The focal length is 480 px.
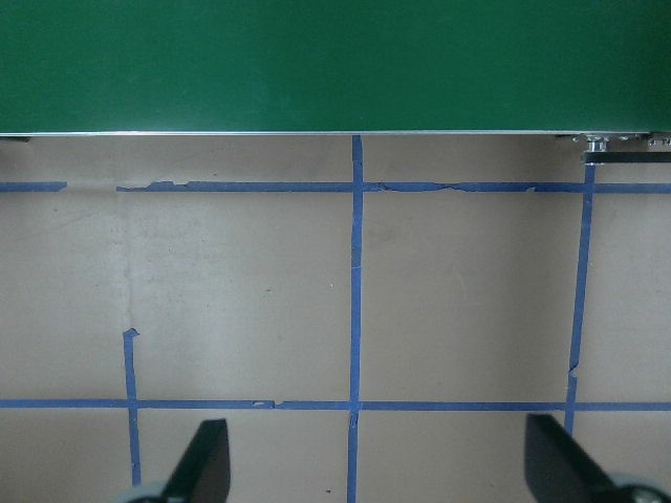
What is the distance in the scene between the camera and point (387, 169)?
50.0 centimetres

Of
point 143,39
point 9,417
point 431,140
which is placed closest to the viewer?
point 143,39

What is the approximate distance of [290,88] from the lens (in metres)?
0.415

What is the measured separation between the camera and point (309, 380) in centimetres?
53.6

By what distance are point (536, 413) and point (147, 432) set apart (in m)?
0.437

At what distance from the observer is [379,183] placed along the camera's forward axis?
0.502 metres

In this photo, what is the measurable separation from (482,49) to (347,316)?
29.1 cm

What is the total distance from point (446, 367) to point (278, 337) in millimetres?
187

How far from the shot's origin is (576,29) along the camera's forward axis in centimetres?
41.1

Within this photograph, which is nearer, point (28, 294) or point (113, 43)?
point (113, 43)

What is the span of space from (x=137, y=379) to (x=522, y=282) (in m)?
0.433

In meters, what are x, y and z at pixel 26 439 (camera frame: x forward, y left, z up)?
(0.548, 0.356, -0.215)

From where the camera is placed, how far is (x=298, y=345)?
1.738ft

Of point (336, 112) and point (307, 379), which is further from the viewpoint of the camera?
point (307, 379)

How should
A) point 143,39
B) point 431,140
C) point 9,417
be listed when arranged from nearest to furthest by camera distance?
point 143,39
point 431,140
point 9,417

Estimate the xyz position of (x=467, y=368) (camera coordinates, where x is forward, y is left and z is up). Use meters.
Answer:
(0.533, -0.140, -0.129)

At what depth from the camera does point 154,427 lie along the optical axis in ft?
1.789

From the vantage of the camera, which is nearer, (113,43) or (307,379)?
(113,43)

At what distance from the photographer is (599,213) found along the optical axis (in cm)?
50.7

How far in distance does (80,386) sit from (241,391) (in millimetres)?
180

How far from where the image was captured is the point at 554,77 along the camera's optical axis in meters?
0.416

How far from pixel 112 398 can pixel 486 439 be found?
422mm

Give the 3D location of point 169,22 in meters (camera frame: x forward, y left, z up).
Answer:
(0.406, 0.143, 0.192)
